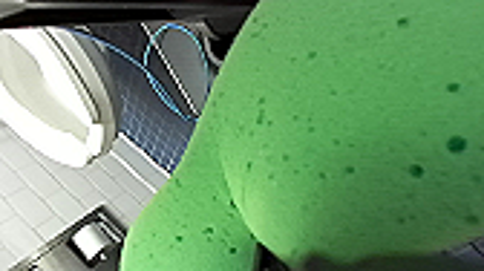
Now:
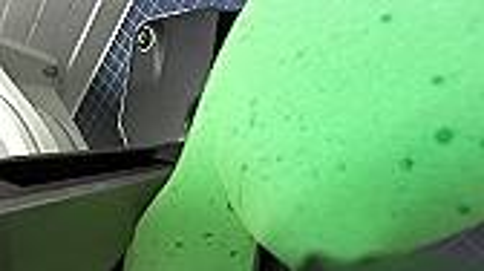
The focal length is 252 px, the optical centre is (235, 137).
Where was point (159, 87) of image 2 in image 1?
out of view
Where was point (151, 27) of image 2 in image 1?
out of view
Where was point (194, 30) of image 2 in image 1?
out of view
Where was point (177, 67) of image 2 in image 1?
out of view
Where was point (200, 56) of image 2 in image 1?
out of view
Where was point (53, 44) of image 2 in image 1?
out of view
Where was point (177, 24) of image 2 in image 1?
out of view
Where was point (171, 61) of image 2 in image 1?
out of view
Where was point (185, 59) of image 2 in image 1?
out of view
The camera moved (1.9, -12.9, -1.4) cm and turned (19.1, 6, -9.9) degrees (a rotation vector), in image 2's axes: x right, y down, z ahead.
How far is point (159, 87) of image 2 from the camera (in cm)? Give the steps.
In image 1: out of view, so can't triangulate
Depth by eye ≈ 54.7 cm
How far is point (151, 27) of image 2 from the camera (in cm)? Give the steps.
In image 1: out of view, so can't triangulate
Depth by eye ≈ 55.6 cm
